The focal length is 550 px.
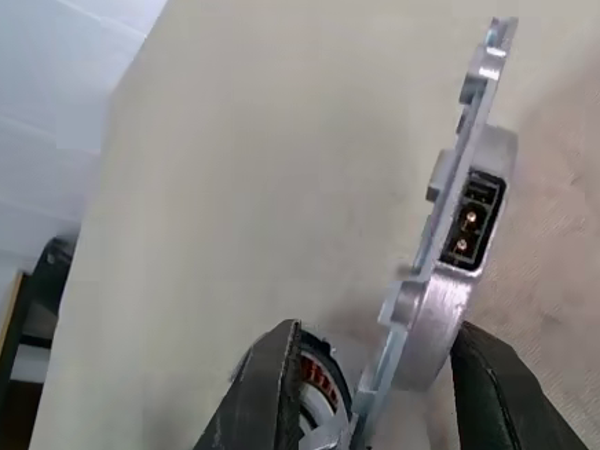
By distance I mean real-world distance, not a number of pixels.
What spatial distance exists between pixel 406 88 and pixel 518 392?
156mm

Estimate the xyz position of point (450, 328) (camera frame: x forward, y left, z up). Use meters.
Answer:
(0.085, -0.024, -0.016)

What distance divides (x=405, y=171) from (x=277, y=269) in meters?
0.085

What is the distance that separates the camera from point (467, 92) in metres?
0.095

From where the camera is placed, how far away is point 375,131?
21.9cm

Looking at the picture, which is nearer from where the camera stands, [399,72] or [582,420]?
[582,420]

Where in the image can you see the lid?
(447, 245)

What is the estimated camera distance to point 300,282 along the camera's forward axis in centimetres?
23.4

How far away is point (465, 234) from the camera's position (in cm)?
8.8

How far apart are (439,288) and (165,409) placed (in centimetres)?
27.8

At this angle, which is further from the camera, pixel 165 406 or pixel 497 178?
pixel 165 406

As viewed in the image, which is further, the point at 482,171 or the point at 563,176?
the point at 563,176

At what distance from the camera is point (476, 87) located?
0.305ft

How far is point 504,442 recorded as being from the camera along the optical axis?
70 mm

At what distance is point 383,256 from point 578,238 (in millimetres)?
76

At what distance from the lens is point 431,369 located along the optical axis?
3.42 inches

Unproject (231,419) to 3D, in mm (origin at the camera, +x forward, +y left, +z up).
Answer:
(73, 9, -26)

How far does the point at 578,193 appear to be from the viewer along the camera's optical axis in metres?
0.131
